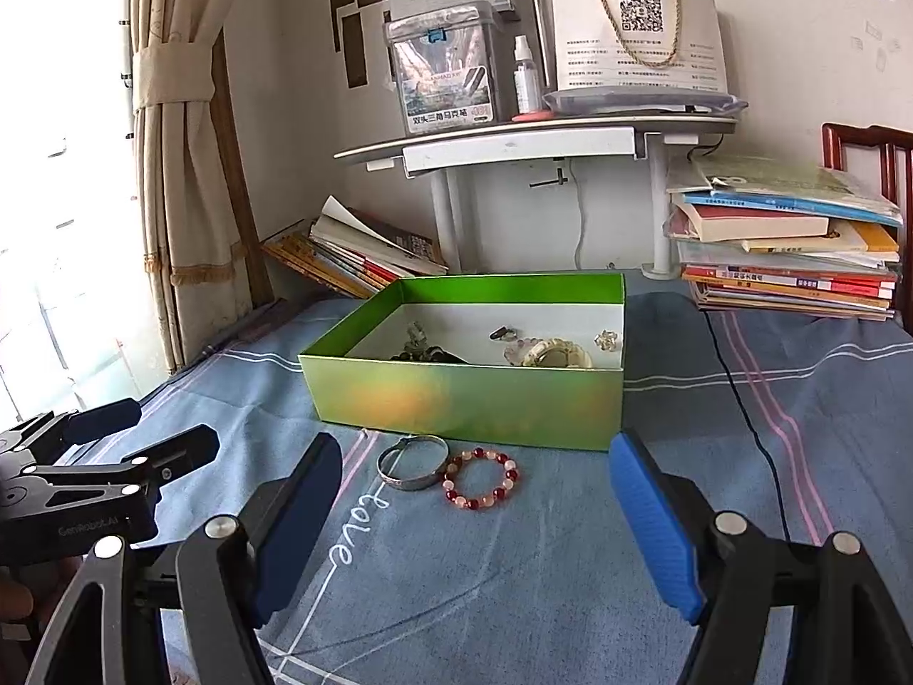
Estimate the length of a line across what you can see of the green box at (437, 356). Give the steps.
Actual span ≈ 31.3 cm
Edge pixels: (300, 353), (622, 362)
Span in pixels = √((622 − 300)² + (362 − 353)²) = 322 px
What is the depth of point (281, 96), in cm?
70.6
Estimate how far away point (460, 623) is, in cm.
20.0
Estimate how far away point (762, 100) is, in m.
0.539
